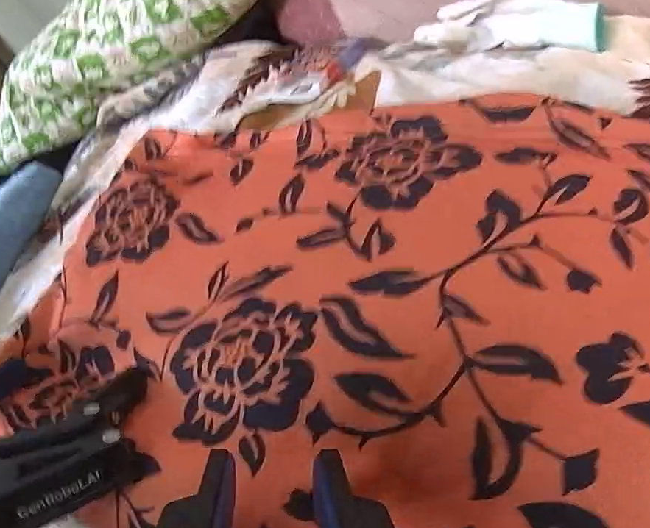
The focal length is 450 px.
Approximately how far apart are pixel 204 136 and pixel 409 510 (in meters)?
0.27

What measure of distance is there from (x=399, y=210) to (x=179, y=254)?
12.5 centimetres

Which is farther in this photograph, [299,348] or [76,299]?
[76,299]

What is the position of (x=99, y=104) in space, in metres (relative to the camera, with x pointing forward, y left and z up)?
(0.520, 0.286, 0.224)

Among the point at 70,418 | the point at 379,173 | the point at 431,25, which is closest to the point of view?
the point at 70,418

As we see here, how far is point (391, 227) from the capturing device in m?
0.20

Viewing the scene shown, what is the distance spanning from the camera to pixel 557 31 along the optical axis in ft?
1.00

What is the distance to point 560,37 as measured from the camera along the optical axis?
303 millimetres

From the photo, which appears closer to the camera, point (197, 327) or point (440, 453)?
point (440, 453)

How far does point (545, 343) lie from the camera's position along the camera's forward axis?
0.14m

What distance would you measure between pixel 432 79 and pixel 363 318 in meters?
0.24

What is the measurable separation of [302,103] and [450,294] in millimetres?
274

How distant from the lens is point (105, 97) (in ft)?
1.68

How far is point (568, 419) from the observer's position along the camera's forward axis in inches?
4.83

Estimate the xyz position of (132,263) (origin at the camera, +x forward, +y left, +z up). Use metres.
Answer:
(0.253, 0.114, 0.003)

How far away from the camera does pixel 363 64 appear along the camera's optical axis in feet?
1.28

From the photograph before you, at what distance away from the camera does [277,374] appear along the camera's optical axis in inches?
6.63

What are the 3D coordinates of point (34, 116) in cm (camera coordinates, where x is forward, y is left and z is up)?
(49.4, 37.7, 21.8)

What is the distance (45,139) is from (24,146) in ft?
0.11

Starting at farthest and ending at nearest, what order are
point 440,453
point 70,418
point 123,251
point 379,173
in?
point 123,251
point 379,173
point 70,418
point 440,453

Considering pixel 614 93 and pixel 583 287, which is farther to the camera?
pixel 614 93

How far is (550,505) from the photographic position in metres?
0.11

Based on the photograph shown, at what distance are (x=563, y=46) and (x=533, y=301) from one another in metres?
0.27
